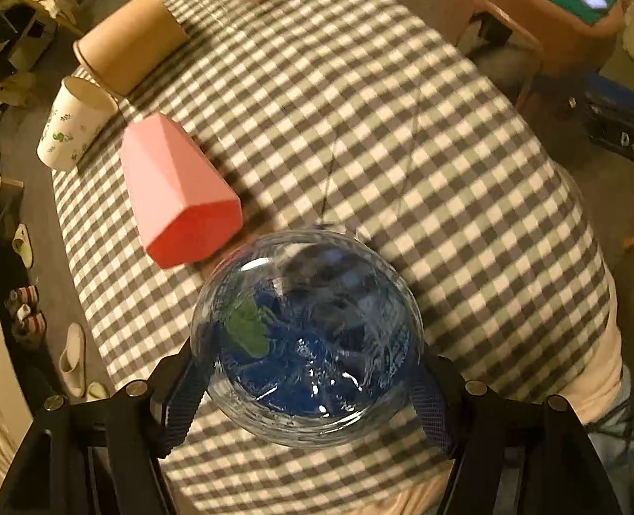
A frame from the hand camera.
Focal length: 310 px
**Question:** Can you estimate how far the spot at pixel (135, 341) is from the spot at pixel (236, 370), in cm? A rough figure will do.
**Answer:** ~18 centimetres.

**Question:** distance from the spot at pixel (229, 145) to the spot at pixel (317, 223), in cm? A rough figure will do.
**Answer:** ~9 centimetres.

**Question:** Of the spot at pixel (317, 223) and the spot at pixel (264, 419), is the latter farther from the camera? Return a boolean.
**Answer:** False

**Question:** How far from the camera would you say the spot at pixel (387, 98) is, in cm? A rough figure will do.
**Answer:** ~19 centimetres.

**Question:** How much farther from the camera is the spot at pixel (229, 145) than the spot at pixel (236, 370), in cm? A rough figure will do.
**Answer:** ~12 centimetres.

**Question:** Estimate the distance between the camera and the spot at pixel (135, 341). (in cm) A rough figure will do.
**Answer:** ~21 centimetres.

